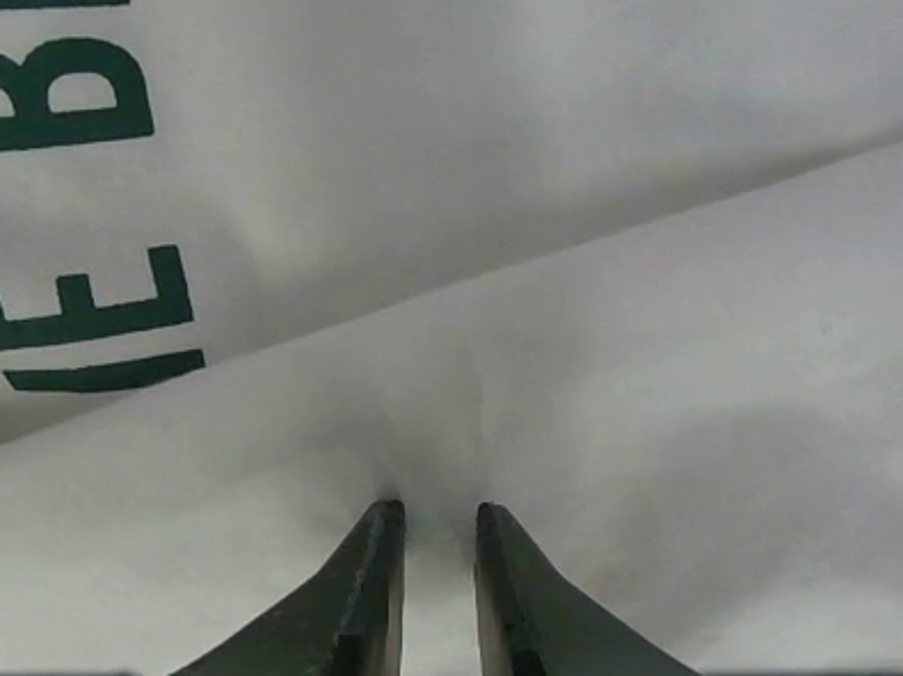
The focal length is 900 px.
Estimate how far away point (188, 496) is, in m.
0.148
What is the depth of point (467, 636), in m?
0.164
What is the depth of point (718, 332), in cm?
14.3
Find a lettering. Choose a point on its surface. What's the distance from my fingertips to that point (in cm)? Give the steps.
Where the fingertips would meet: pixel (435, 528), depth ≈ 14.9 cm
Lettering: pixel (28, 92), depth ≈ 12.2 cm
Forward = object depth - fingertip depth = 12.2 - 14.9 = -2.7 cm
Right of the fingertips ≈ -5.6 cm
Down from the fingertips ≈ -6.3 cm
Straight-line distance = √(forward² + right² + down²) = √((-2.7)² + (-5.6)² + (-6.3)²) = 8.9 cm
